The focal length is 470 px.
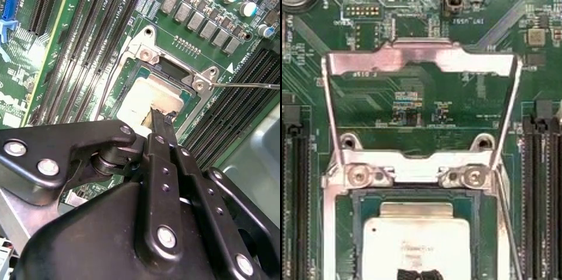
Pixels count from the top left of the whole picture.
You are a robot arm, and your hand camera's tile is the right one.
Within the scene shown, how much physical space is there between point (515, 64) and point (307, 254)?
11.4 centimetres

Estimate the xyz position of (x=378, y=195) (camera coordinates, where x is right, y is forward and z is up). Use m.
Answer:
(-0.018, 0.192, -0.022)

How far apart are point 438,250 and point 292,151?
0.231ft

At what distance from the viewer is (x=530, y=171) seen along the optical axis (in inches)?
7.71

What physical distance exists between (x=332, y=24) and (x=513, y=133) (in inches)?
3.43

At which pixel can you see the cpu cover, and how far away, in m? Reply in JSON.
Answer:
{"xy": [419, 54], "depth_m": 0.140}

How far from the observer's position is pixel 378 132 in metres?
0.195

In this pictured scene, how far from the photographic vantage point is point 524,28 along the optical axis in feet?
0.640

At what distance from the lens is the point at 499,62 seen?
14.6cm

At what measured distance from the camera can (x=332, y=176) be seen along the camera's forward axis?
0.193m

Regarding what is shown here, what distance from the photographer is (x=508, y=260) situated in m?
0.199

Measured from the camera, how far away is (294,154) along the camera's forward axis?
19.1 cm

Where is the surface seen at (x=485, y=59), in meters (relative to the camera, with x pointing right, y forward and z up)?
(0.019, 0.144, 0.025)

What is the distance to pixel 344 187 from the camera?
7.59 inches

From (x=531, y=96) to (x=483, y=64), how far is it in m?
0.058
